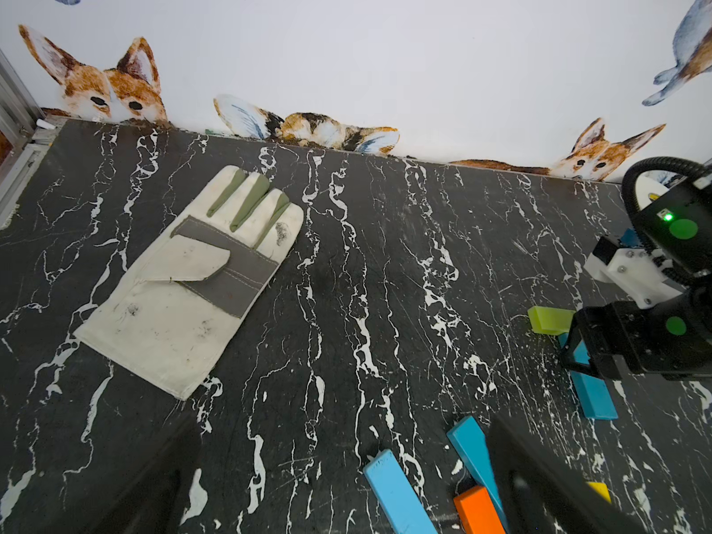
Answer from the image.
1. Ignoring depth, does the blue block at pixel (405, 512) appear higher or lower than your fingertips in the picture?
lower
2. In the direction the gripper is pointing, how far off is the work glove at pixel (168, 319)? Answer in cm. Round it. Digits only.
18
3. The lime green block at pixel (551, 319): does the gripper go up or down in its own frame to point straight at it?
down
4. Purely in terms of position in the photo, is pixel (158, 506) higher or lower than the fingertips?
lower
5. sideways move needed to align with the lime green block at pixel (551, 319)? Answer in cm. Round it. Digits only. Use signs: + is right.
+26
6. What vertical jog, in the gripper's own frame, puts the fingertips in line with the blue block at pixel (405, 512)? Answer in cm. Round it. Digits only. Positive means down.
+20
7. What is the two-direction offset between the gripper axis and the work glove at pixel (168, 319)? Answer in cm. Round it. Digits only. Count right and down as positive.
[-18, +10]
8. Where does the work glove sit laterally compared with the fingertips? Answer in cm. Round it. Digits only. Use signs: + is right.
-18
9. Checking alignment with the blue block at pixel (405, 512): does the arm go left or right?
right
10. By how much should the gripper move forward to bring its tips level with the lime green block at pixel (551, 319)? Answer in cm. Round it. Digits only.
24
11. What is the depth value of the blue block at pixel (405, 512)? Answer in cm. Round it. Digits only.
25
